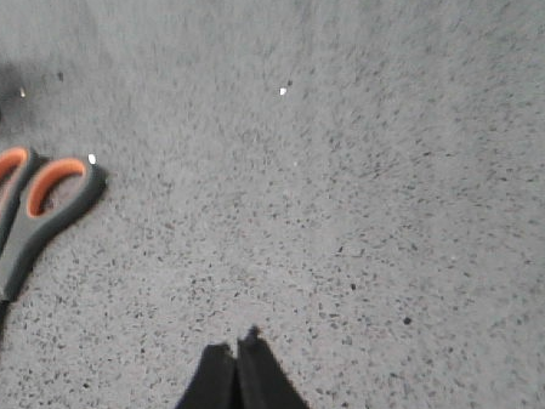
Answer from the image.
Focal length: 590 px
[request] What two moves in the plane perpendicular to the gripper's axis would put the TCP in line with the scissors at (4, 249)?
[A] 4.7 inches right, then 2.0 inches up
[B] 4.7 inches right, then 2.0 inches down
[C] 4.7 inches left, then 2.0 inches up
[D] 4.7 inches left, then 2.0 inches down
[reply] D
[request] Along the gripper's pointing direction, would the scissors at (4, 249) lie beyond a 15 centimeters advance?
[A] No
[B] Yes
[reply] B
